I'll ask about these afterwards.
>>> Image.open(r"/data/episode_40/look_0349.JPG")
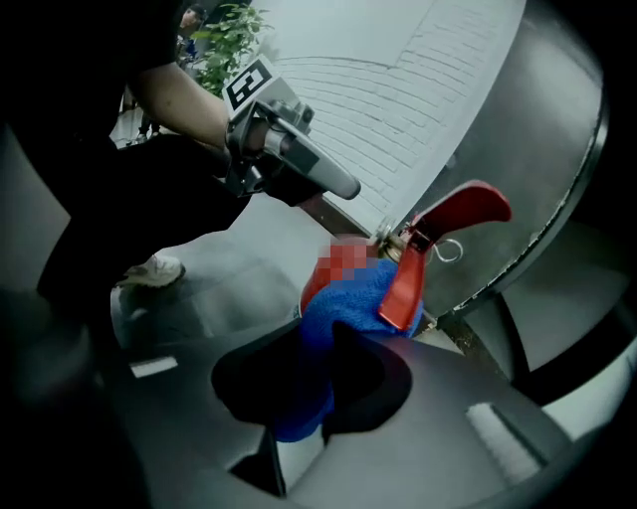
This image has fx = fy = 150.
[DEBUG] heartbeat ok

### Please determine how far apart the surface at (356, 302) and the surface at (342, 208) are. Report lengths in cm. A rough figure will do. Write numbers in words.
eighty-five centimetres

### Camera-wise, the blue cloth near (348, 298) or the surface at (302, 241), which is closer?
the blue cloth near (348, 298)

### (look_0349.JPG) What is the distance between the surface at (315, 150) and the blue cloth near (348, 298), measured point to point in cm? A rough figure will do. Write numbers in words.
thirteen centimetres

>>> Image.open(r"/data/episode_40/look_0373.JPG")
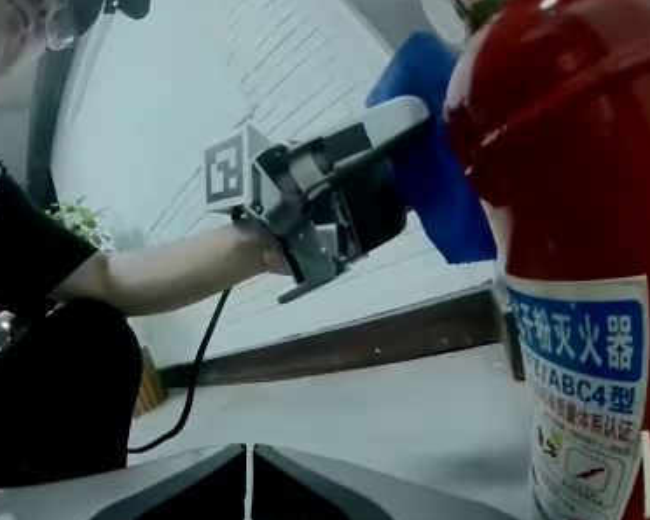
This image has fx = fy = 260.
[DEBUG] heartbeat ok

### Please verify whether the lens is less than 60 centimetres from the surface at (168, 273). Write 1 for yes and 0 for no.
1

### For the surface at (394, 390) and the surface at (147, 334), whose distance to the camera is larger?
the surface at (147, 334)

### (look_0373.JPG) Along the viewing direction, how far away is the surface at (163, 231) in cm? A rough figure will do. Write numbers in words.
one hundred thirty centimetres

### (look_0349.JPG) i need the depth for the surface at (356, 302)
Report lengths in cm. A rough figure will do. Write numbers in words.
eight centimetres

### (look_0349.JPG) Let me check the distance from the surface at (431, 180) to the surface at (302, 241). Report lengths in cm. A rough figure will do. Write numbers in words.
sixty-nine centimetres

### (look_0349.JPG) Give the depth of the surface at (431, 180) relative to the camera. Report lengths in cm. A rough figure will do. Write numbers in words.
fifty-four centimetres

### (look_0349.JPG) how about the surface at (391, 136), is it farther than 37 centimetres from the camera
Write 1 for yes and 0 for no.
1

